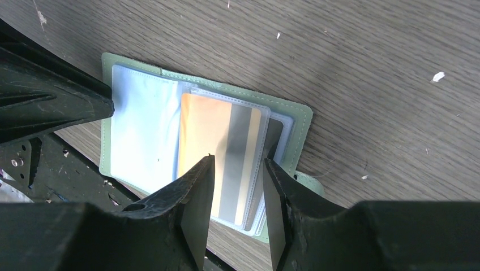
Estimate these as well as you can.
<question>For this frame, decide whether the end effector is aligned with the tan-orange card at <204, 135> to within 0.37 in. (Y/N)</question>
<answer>N</answer>
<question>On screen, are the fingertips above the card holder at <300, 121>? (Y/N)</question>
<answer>N</answer>
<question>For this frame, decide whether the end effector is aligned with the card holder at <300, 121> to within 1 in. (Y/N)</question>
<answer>N</answer>
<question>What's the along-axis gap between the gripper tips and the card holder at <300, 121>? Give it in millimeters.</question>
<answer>16 mm</answer>
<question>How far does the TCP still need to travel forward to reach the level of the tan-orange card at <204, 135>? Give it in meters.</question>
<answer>0.022 m</answer>
